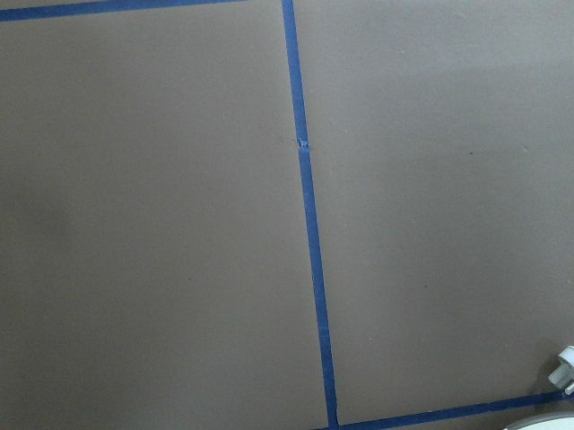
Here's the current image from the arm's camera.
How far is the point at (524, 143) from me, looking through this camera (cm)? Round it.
In this image, the depth of the point at (524, 143) is roughly 38 cm.
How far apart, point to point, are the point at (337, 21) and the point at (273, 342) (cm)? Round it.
From the point at (337, 21) to the point at (273, 342) it is 29 cm.
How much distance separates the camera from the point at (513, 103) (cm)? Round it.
The point at (513, 103) is at a depth of 38 cm.
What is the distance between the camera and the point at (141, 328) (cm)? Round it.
The point at (141, 328) is at a depth of 37 cm.
